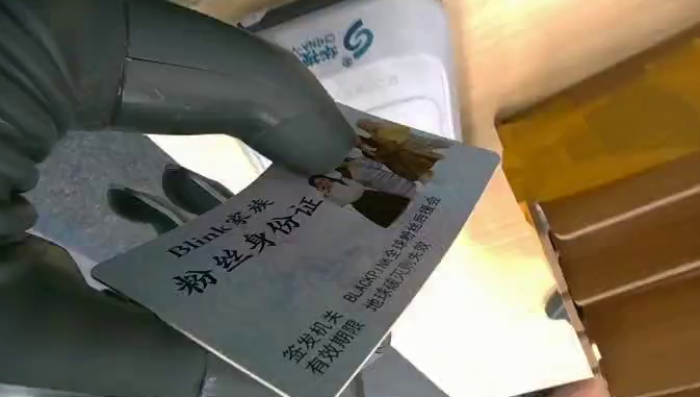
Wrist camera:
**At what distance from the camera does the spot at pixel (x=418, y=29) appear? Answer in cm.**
16.8 centimeters

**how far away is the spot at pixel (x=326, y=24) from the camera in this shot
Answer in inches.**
6.5 inches

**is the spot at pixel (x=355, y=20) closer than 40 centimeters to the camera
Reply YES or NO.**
YES

